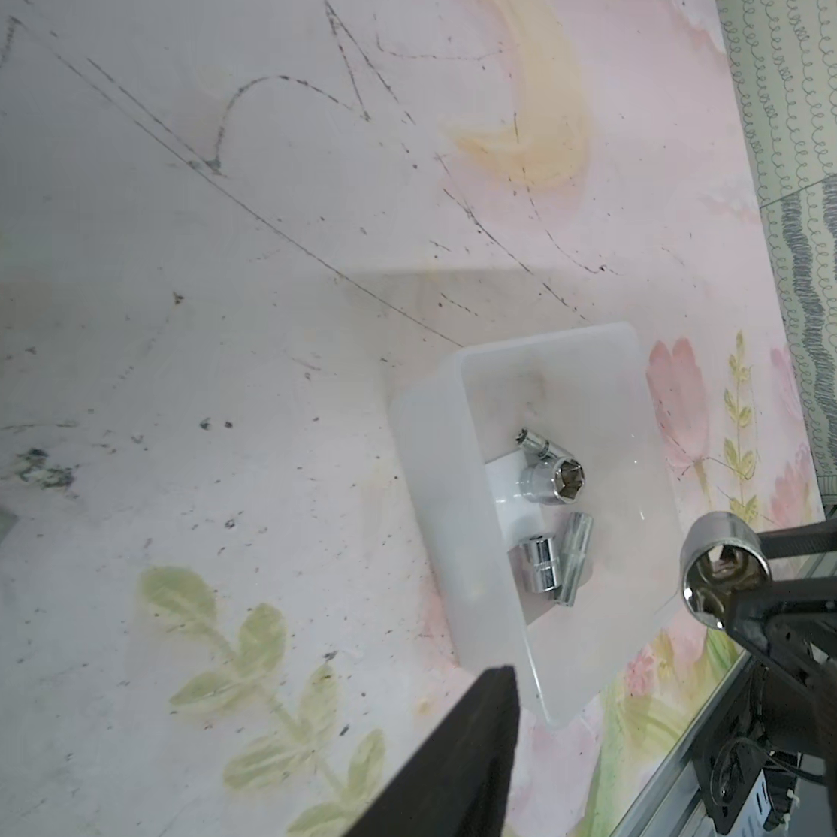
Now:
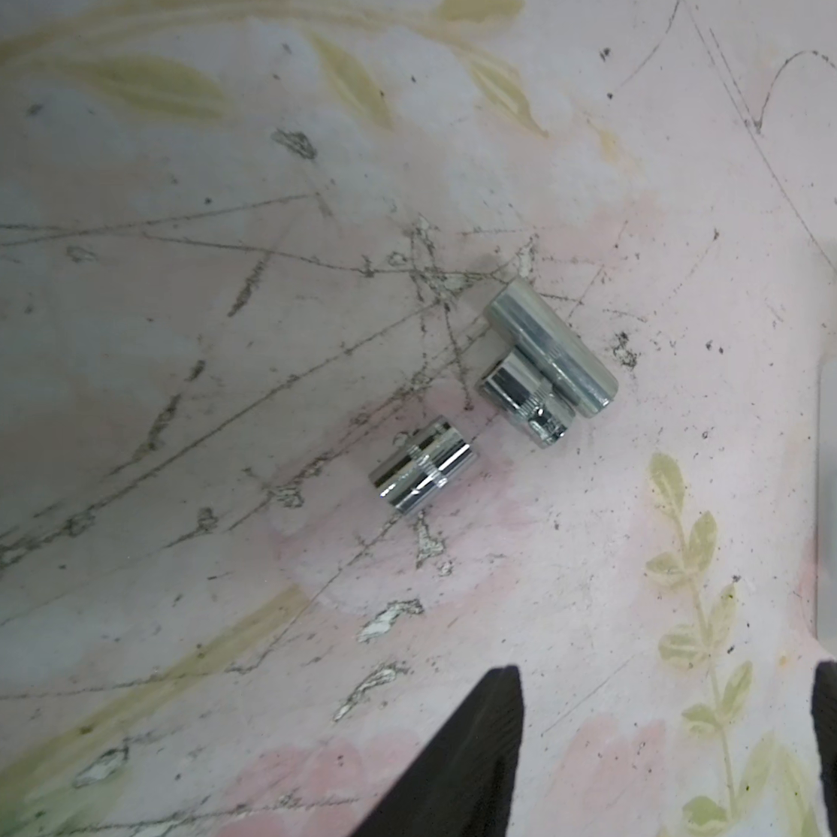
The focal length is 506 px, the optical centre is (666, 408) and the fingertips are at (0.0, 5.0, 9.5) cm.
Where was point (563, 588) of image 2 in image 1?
[13, 793]
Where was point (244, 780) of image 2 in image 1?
out of view
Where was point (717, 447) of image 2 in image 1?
[256, 530]
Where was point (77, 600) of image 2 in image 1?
out of view
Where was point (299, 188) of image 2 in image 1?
out of view
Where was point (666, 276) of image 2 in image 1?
[100, 364]
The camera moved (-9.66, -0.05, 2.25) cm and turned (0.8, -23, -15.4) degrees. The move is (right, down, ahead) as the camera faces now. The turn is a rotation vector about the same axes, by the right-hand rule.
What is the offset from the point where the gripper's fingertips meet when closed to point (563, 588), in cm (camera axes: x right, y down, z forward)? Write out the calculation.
Same point in image 1: (13, 793)
Lens distortion: small
With the camera's turn undone = (13, 793) rotated by (-0.8, 23, 15.4) degrees = (332, 572)
Parallax in x = 332 - 563 = -231 px
Pixels from centre = 332 - 666 = -334 px
Depth = (focal length × move right - pixels from centre × move ahead) / parallax = (506 × (-9.66) - (-334) × 2.25) / (-231) = (-4887.96 - (-751.5)) / (-231) = -4136.46 / (-231) = 17.9 cm
Right of the camera ≈ -3.7 cm
Down from the camera ≈ 6.0 cm
Offset = (right, down, depth) - fingertips = (-3.7, 6.0, 17.9) - (0.0, 5.0, 9.5) = (-3.7, 1.0, 8.4) cm
Between the fingers? no
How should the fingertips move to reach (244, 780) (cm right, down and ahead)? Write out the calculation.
Same point in image 1: out of view, so can't triangulate
Depth by eye ≈ 13.7 cm
Right of the camera ≈ -11.5 cm
Down from the camera ≈ 9.5 cm
Offset = (right, down, depth) - fingertips = (-11.5, 9.5, 13.7) - (0.0, 5.0, 9.5) = (-11.5, 4.5, 4.2) cm
Between the fingers? no
